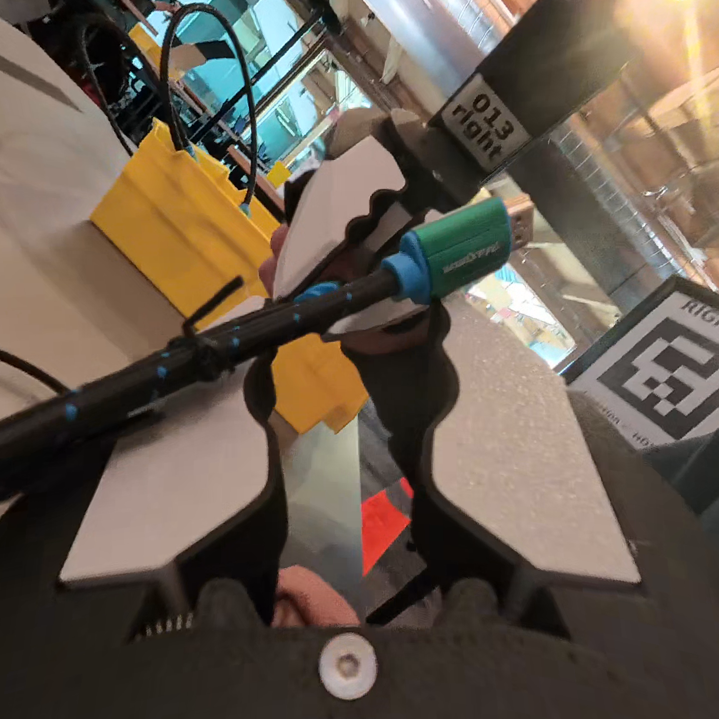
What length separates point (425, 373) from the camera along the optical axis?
320 millimetres

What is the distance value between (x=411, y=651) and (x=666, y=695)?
27 millimetres

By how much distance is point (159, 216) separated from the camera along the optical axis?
0.388 metres

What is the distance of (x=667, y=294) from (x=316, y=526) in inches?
28.89

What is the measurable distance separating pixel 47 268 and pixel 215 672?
0.316m

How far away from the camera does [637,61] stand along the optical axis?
11.235 feet

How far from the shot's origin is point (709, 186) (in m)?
3.804

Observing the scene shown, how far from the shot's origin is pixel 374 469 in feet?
10.483

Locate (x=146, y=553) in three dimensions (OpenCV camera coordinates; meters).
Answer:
(-0.028, 0.026, 0.064)

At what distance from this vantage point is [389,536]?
1.482m

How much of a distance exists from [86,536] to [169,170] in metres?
0.377

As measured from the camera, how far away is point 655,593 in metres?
0.061

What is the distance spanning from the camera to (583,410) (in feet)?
0.287

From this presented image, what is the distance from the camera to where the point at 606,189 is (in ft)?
12.383

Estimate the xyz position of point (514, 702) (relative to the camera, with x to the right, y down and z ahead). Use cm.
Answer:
(1.5, 3.3, 4.8)

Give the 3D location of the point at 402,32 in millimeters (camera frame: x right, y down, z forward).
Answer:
(377, -2868, 4003)
